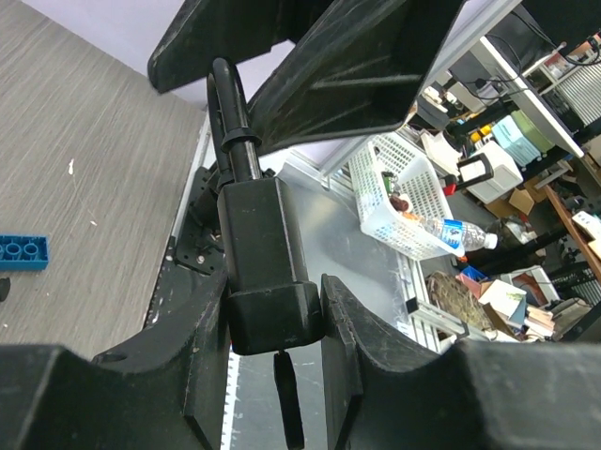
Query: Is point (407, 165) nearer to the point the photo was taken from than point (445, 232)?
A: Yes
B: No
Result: B: No
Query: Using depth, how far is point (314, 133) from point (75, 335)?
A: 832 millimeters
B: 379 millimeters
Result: B: 379 millimeters
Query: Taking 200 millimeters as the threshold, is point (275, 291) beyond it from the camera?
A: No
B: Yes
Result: A: No
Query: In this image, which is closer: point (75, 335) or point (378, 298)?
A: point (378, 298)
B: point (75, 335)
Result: B: point (75, 335)
